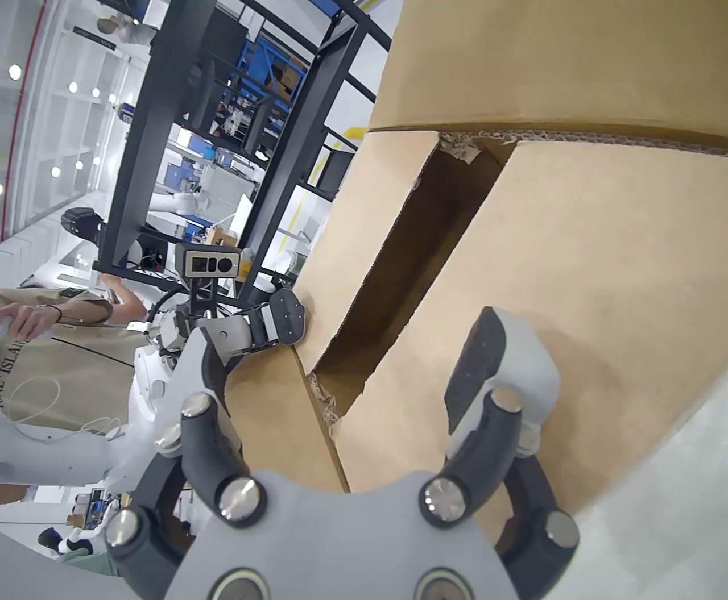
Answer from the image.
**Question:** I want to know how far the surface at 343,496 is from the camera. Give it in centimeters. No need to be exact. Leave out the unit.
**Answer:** 6

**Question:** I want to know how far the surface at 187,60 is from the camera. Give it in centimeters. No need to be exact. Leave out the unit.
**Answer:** 62

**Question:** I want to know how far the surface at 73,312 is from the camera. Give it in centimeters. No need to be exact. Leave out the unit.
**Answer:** 68

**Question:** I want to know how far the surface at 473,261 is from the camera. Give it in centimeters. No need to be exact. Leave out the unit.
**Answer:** 16

